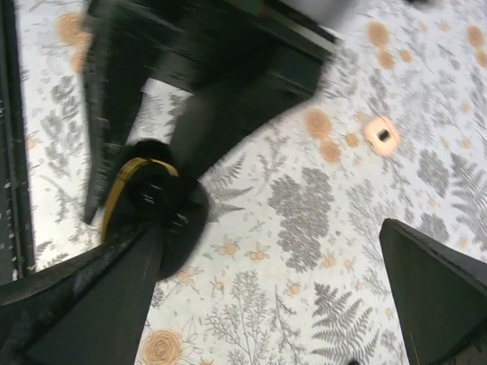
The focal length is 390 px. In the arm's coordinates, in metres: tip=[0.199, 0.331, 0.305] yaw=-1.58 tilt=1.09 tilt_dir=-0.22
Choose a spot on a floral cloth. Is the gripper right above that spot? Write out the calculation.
Floral cloth: pixel (276, 309)
Where the gripper would land: (176, 242)
Gap right in the image ≈ 0.119 m
Gap up in the image ≈ -0.079 m
Image right, in the arm's axes = (cos(yaw), sin(yaw)) = (cos(-1.58), sin(-1.58)) = (-0.009, -1.000)
Image up, in the arm's axes = (-sin(yaw), cos(yaw)) = (1.000, -0.009)
Move = gap right × image right + gap up × image up = 0.119 × (-0.009, -1.000) + (-0.079) × (1.000, -0.009) = (-0.080, -0.118) m
New position = tip + move = (0.199, 0.331) + (-0.080, -0.118) = (0.119, 0.213) m
Distance to move = √((-0.080)² + (-0.118)²) = 0.143 m
Lined up (within 0.02 m)? 0.143 ≥ 0.02, so no
